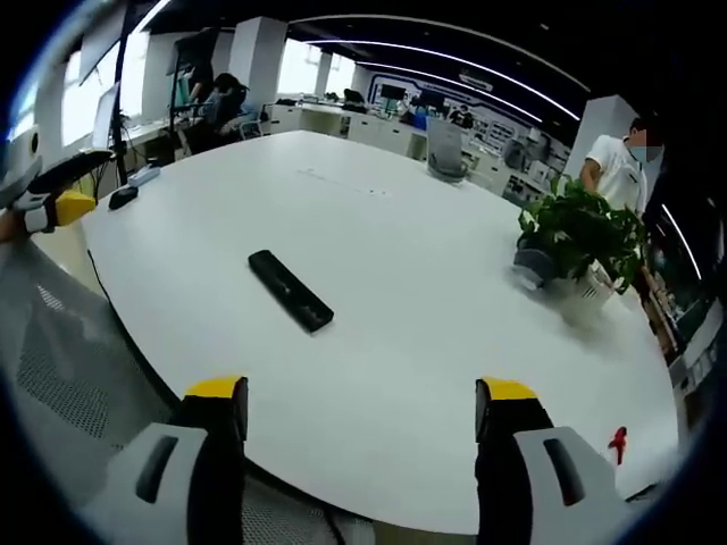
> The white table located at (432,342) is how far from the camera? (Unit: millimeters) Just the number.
293
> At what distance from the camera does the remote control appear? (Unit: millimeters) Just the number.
294
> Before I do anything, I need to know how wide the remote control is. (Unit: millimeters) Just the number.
40
